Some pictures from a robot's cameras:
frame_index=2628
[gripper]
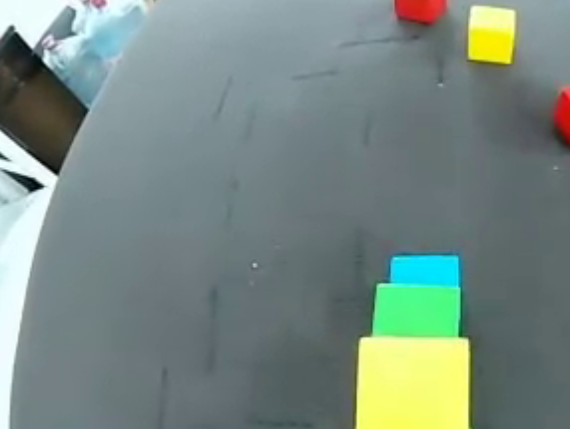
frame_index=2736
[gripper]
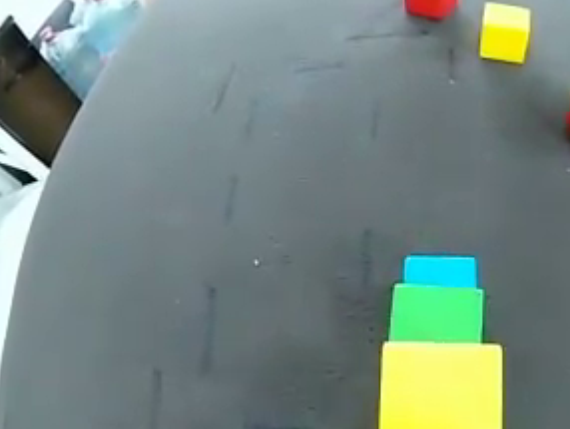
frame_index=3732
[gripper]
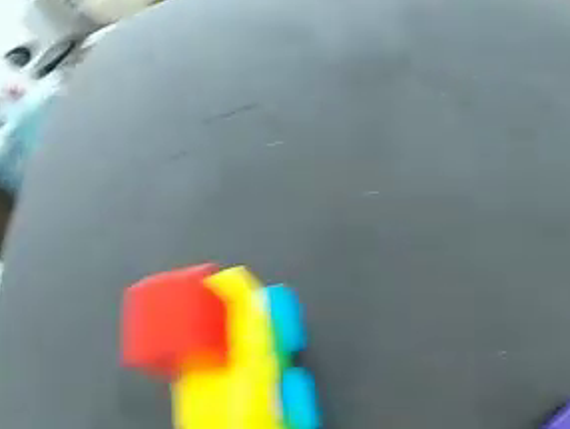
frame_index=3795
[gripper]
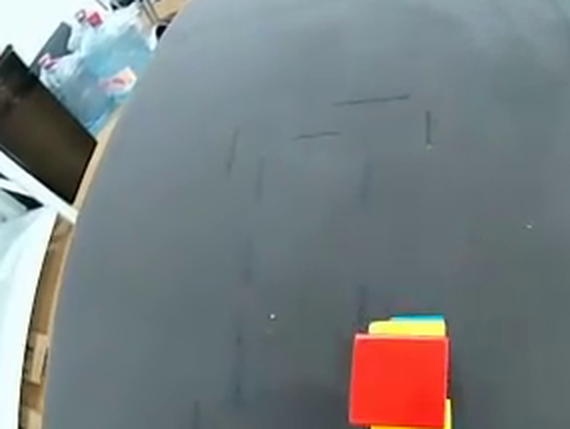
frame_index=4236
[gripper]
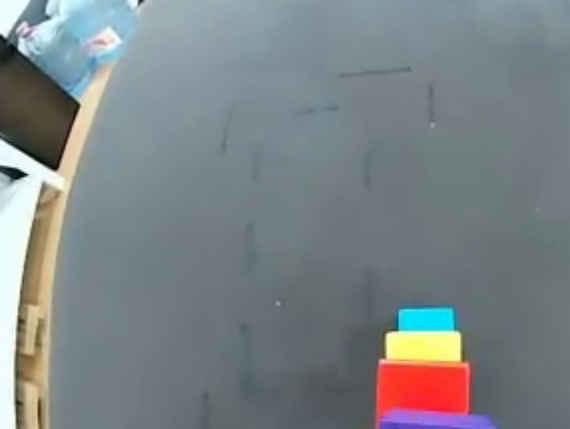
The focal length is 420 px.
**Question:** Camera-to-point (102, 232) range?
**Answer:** 359 millimeters

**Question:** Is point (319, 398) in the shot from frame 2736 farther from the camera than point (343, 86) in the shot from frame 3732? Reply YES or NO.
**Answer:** NO

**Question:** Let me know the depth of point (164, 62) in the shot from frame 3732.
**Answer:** 488 millimeters

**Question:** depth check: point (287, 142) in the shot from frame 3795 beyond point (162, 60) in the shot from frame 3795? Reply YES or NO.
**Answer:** NO

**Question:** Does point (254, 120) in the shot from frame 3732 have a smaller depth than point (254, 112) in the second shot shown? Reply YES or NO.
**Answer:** NO

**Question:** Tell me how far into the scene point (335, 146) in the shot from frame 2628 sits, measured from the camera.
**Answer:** 263 millimeters

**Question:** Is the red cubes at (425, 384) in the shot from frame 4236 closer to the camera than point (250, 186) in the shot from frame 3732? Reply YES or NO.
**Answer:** YES

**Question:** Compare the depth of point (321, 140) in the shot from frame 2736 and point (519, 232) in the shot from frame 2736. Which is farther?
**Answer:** Point (321, 140) in the shot from frame 2736

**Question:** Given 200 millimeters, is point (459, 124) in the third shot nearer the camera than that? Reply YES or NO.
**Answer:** NO

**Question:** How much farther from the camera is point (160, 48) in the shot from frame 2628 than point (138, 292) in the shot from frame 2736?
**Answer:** 170 millimeters

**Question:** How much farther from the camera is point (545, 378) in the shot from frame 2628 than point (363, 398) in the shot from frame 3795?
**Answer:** 37 millimeters

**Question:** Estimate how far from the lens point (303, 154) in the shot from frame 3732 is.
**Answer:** 322 millimeters

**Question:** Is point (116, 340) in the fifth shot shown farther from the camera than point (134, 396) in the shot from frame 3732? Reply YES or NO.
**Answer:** YES

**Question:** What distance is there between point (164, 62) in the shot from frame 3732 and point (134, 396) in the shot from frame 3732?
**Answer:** 383 millimeters

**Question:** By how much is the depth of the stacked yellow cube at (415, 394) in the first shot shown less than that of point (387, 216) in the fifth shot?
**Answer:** 172 millimeters

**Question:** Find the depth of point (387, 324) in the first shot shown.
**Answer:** 140 millimeters

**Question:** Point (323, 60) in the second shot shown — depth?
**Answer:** 297 millimeters

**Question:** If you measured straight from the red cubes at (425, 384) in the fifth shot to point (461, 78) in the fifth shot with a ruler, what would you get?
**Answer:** 257 millimeters

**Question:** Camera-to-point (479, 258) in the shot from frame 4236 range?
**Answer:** 242 millimeters

